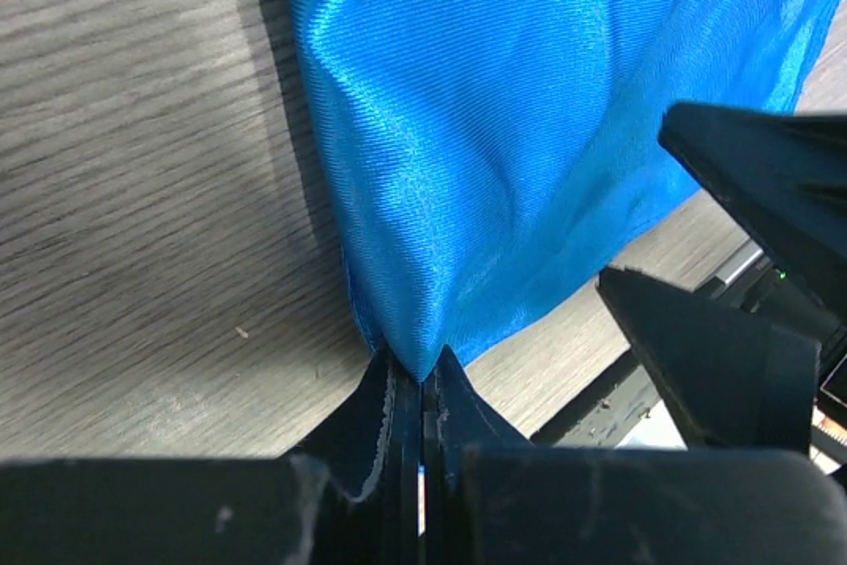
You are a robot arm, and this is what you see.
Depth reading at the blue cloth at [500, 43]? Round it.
about 12 centimeters
